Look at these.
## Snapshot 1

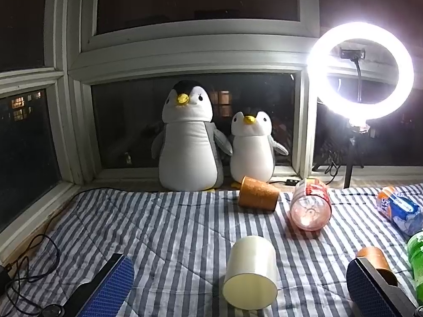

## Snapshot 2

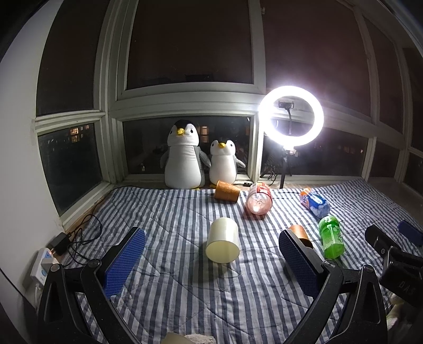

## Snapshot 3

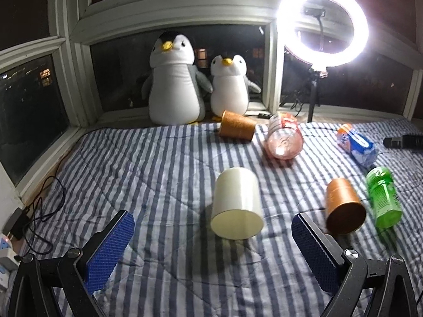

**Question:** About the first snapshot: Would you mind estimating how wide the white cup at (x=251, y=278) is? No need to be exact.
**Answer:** 7 cm.

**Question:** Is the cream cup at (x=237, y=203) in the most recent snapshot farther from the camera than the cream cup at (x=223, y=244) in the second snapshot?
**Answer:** No.

